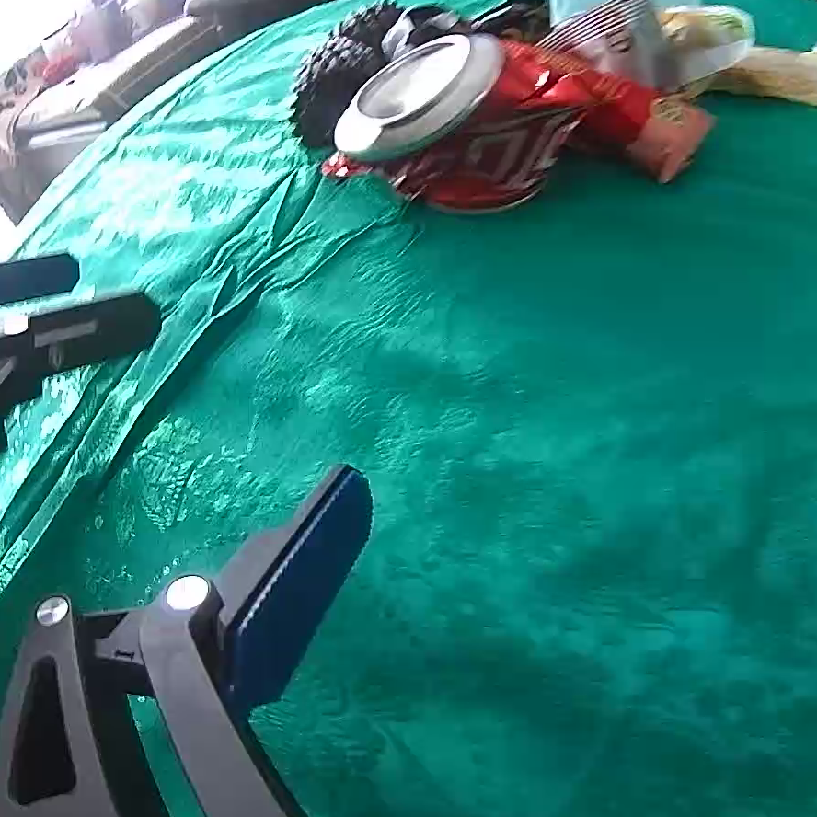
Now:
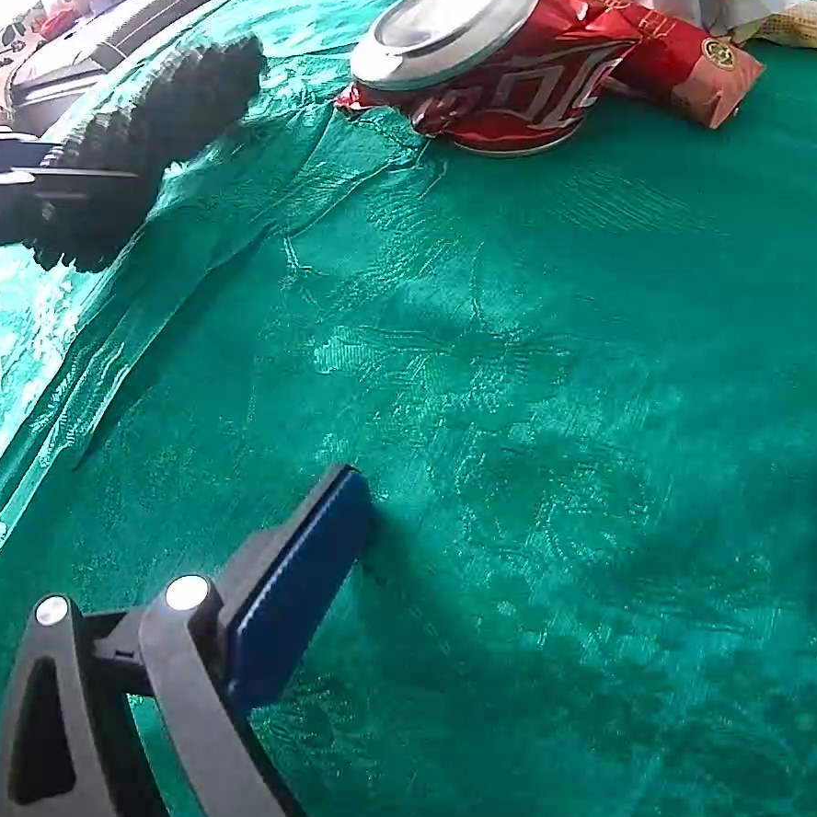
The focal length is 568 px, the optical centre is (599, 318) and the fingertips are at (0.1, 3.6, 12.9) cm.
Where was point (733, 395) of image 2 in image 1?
[671, 423]
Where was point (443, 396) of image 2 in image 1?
[418, 430]
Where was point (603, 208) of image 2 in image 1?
[561, 259]
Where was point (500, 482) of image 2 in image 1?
[464, 502]
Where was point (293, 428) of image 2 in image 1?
[287, 457]
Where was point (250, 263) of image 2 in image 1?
[250, 314]
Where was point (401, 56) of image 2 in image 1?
[380, 128]
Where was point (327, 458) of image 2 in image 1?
[317, 479]
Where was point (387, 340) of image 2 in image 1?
[371, 382]
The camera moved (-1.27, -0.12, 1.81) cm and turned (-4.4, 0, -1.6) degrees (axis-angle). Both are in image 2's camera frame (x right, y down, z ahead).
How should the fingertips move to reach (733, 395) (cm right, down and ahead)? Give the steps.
In image 1: (671, 423)
Lens distortion: small
Corrected for the turn = (671, 423) rotated by (4.4, 0, 1.6) degrees = (668, 380)
Shift in x = 668 - 733 = -65 px
Pixels from centre = 668 - 599 = 69 px
Depth = (focal length * move right - pixels from centre * move ahead) / shift = (568 * (-1.27) - 69 * 1.81) / (-65) = (-721.36 - 124.89) / (-65) = -846.25 / (-65) = 13.0 cm
Right of the camera = (x - centre x) * depth / focal length = (733 - 599) * 13.0 / 568 = 3.1 cm
Down from the camera = (y - centre y) * depth / focal length = (395 - 318) * 13.0 / 568 = 1.8 cm
Offset = (right, down, depth) - fingertips = (3.1, 1.8, 13.0) - (0.1, 3.6, 12.9) = (3.0, -1.8, 0.1) cm
Between the fingers? maybe
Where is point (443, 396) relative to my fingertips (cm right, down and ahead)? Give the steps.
In image 1: (418, 430)
Lens distortion: too large to triangulate
Depth by eye ≈ 12.5 cm
Right of the camera = (x - centre x) * depth / focal length = (443 - 599) * 12.5 / 568 = -3.4 cm
Down from the camera = (y - centre y) * depth / focal length = (396 - 318) * 12.5 / 568 = 1.7 cm
Offset = (right, down, depth) - fingertips = (-3.4, 1.7, 12.5) - (0.1, 3.6, 12.9) = (-3.5, -1.9, -0.4) cm
Between the fingers? no
